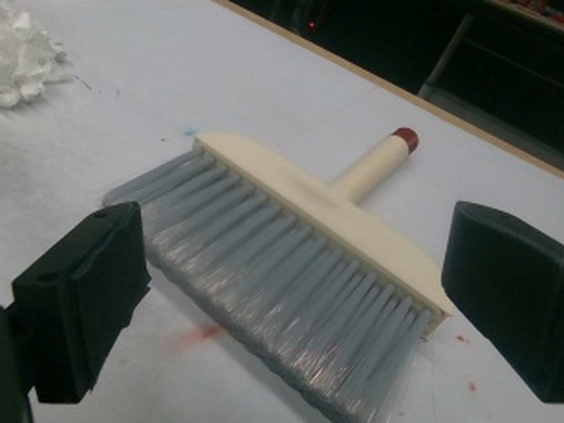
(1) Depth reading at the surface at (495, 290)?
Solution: 8.3 cm
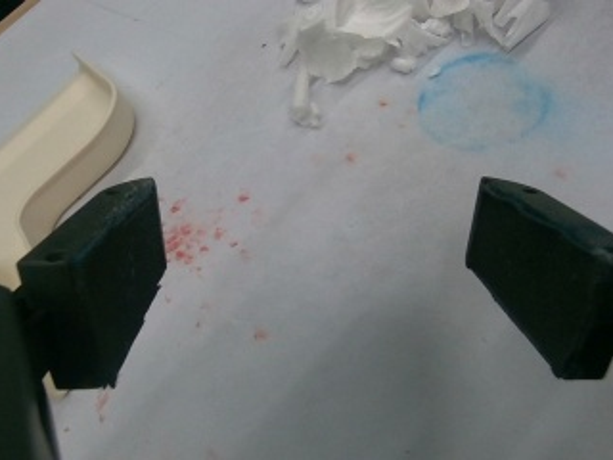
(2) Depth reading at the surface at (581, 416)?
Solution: 10.2 cm
